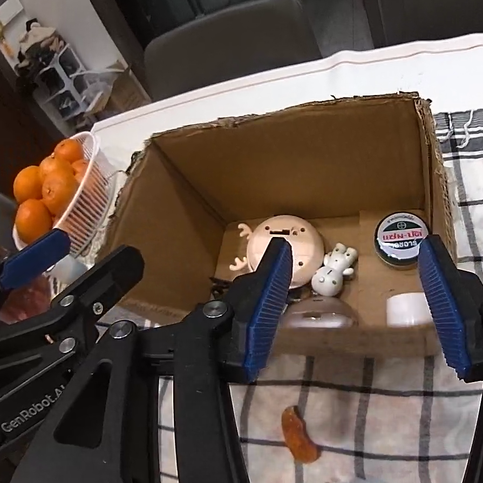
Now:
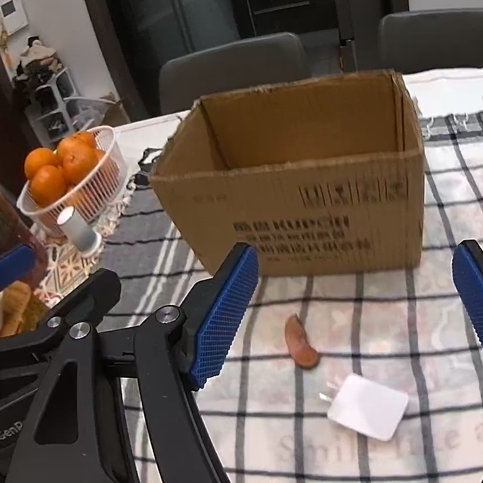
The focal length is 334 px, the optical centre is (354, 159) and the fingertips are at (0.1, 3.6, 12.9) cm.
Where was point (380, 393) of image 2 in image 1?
out of view
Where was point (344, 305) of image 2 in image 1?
[348, 394]
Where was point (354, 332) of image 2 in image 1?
[359, 428]
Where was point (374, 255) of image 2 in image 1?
[388, 338]
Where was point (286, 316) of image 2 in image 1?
[284, 403]
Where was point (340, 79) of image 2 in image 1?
[338, 104]
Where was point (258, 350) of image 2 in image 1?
[255, 434]
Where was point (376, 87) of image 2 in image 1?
[391, 116]
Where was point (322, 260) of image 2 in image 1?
[326, 337]
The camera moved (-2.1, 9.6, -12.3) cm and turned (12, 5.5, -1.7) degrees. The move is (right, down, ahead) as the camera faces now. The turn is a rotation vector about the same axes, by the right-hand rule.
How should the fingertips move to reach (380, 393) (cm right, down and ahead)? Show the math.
In image 1: out of view, so can't triangulate
Depth by eye ≈ 21.0 cm
Right of the camera ≈ 2.0 cm
Down from the camera ≈ 18.0 cm
From the fingertips = (right, down, depth) - fingertips = (2.0, 18.0, 21.0) - (0.1, 3.6, 12.9) = (1.9, 14.4, 8.1) cm
If I closed now, would that point be between the fingertips? no
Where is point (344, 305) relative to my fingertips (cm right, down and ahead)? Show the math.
In image 1: (348, 394)
Lens distortion: too large to triangulate
Depth by eye ≈ 30.1 cm
Right of the camera ≈ -1.0 cm
Down from the camera ≈ 14.1 cm
From the fingertips = (right, down, depth) - fingertips = (-1.0, 14.1, 30.1) - (0.1, 3.6, 12.9) = (-1.1, 10.5, 17.2) cm
If I closed now, would that point be between the fingertips? no
